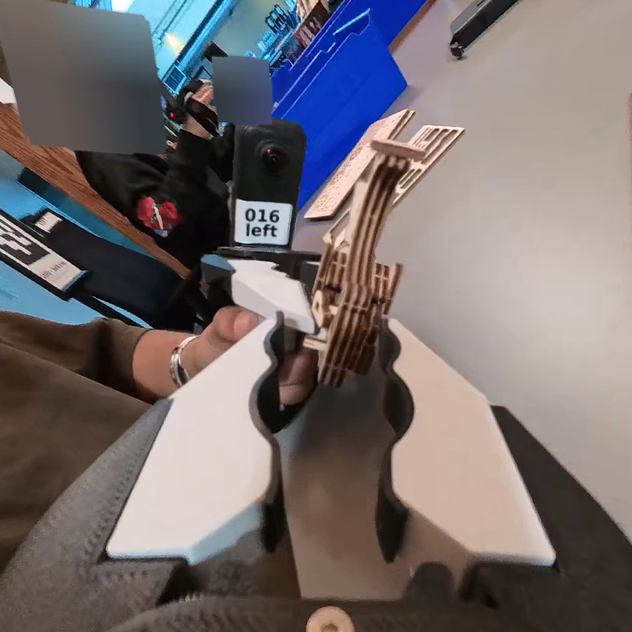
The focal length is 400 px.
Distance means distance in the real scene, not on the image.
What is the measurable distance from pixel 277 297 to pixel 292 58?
1.302 meters

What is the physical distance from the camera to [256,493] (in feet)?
0.227

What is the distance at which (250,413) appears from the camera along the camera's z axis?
0.088 m

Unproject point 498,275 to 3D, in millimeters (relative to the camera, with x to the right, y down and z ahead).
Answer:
(109, -22, 239)

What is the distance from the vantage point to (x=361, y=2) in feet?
2.624

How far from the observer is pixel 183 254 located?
1245mm

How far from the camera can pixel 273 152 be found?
0.271 meters

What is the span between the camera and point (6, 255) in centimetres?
81.3

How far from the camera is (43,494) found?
0.247 meters

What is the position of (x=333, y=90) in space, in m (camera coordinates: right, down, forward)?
(0.027, -0.303, 0.589)

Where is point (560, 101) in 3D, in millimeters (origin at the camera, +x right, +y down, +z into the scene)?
(178, -152, 301)

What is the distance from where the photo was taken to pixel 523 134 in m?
0.309

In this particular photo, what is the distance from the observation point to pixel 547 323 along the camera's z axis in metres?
0.193

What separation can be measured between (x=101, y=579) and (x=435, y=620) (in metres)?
0.048
